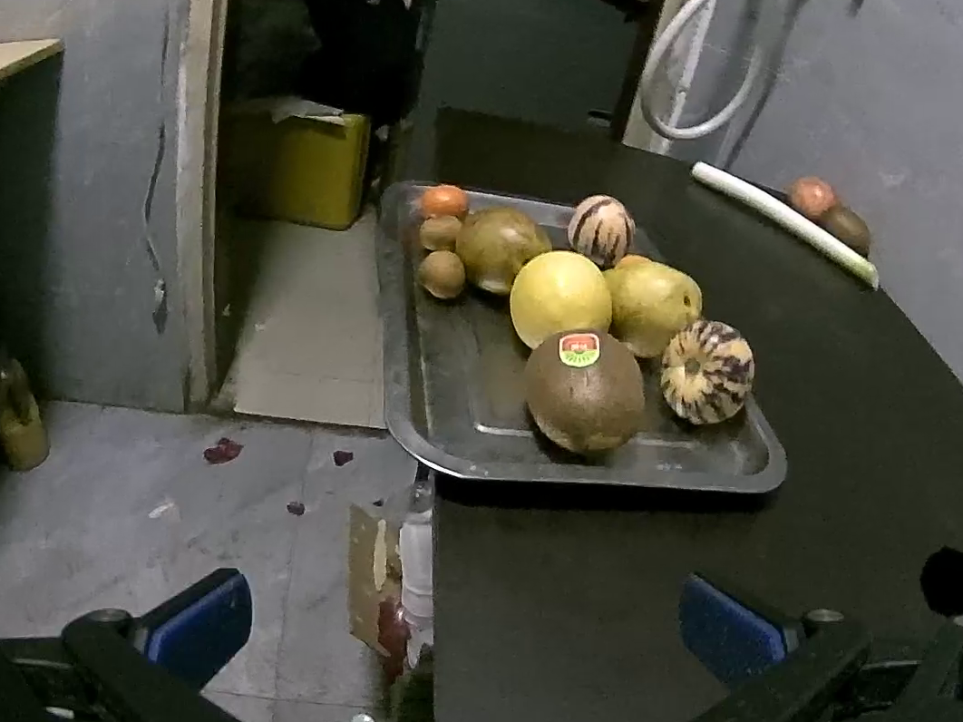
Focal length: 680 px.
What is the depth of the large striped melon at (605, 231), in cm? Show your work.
True size: about 4.7 cm
Endpoints: (575, 211), (629, 247)
Apparent size = sqrt((629 - 575)^2 + (247 - 211)^2) = 65 px
Distance from the camera = focal length * true size / apparent size = 680 * 4.7 / 65 = 49.2 cm
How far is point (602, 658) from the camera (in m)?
0.237
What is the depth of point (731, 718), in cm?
6.9
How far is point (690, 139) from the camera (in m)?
1.008
